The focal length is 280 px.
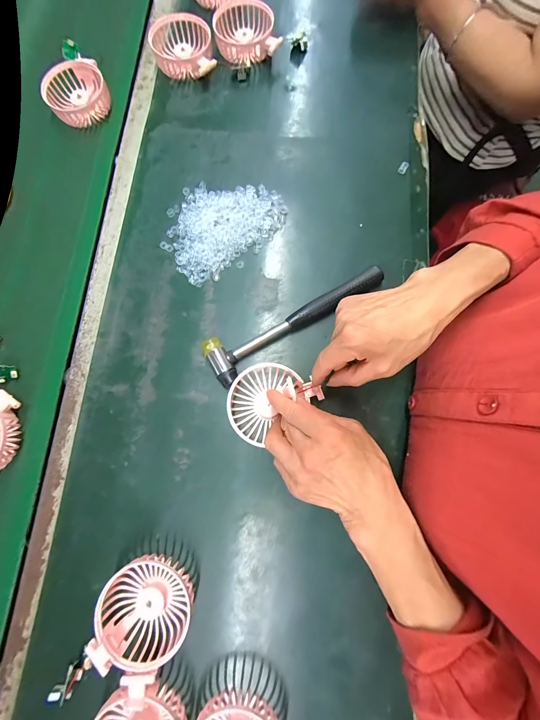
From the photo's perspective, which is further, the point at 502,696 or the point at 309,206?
the point at 309,206

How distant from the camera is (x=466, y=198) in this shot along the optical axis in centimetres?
65.3

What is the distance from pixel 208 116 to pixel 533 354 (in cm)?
50.2

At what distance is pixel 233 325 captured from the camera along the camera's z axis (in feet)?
1.180

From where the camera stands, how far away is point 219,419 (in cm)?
33.4

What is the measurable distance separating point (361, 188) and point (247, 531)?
0.470m

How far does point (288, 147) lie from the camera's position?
1.370 ft

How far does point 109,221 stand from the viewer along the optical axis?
1.292 ft

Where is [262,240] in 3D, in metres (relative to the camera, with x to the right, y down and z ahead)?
(-0.010, -0.160, 0.378)

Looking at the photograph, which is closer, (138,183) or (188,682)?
(188,682)

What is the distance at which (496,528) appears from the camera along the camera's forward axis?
0.196 meters

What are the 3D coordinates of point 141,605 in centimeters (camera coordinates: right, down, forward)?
(-12.9, 24.6, 28.5)

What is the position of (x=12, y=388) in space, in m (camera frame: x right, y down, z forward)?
(-0.322, 0.036, 0.354)

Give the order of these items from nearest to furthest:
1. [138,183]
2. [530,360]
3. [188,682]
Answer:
[530,360], [188,682], [138,183]

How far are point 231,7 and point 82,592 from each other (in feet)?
2.605

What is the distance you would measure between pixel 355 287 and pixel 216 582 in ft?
1.213

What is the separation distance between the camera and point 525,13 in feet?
1.250

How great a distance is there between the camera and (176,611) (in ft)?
0.959

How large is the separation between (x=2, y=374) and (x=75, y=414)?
103 mm

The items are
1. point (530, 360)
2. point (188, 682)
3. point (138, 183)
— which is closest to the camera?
point (530, 360)

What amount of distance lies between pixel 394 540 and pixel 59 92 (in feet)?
2.287

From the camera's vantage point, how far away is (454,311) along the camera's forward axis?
0.236 metres

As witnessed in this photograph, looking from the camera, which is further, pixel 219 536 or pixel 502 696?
pixel 219 536
